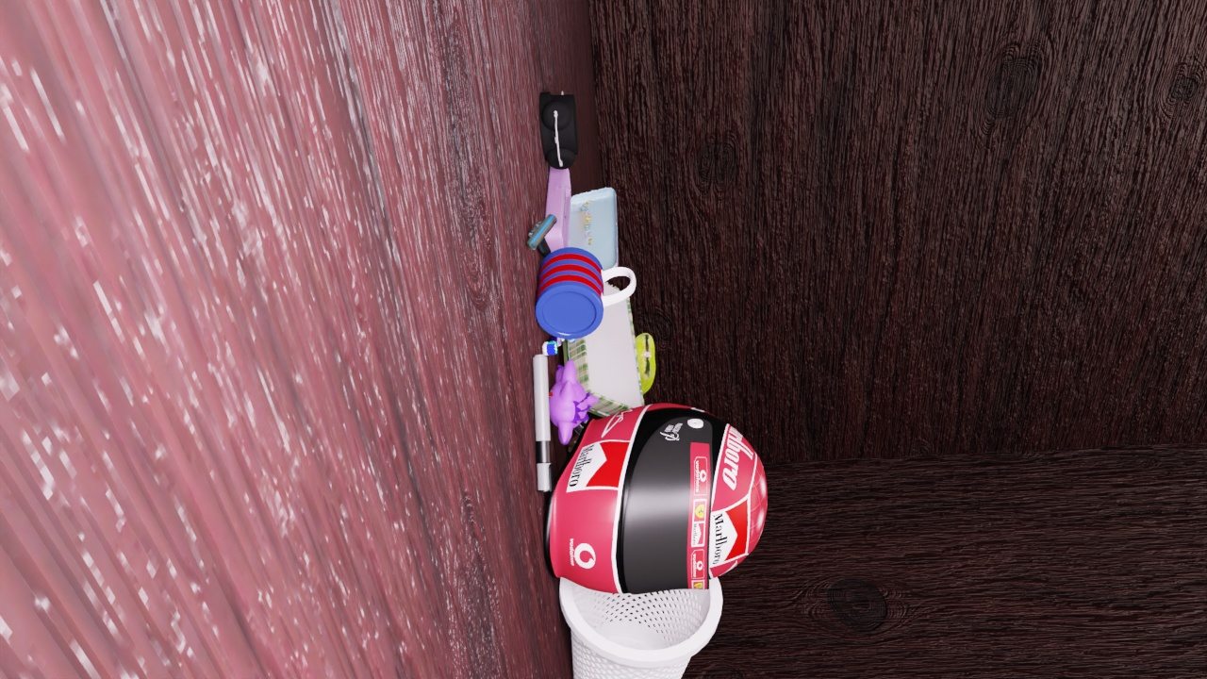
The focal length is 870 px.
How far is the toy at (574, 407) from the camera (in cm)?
100.7
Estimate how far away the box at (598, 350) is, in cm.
119.9
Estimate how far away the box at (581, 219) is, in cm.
117.2
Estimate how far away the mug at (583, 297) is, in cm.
97.2
